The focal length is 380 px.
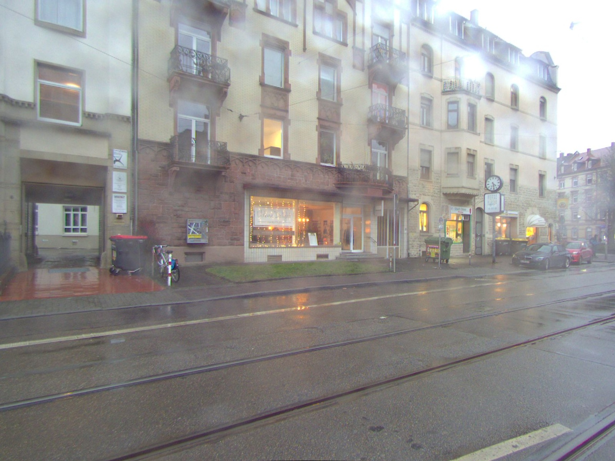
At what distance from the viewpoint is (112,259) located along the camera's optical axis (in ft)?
42.9

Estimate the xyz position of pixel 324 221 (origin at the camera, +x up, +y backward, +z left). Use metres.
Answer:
(0.58, -26.66, -1.25)

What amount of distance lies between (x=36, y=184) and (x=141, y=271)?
766 centimetres

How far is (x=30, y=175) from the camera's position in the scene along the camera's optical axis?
1415 centimetres

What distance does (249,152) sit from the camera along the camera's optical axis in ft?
60.0

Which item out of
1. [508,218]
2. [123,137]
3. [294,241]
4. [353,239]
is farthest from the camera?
[508,218]

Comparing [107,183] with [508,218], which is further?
[508,218]

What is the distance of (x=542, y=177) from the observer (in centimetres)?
3536

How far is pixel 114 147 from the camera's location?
14884mm

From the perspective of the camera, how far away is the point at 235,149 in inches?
707

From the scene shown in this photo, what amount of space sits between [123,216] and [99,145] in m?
2.72

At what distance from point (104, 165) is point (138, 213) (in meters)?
2.15

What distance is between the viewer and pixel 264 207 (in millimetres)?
18823

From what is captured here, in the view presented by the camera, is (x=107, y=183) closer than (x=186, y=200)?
Yes

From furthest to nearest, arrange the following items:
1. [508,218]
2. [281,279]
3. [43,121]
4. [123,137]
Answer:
[508,218], [123,137], [43,121], [281,279]

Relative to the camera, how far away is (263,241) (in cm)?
1880

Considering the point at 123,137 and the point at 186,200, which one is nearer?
the point at 123,137

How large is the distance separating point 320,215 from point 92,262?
15.4 m

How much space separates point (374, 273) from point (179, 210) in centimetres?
875

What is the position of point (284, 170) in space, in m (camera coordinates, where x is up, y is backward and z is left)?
(2.94, -19.47, 1.18)

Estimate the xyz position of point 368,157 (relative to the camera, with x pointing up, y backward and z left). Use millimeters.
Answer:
(4194, -22674, -3624)

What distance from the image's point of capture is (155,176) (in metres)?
16.0

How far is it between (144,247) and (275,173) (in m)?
7.91
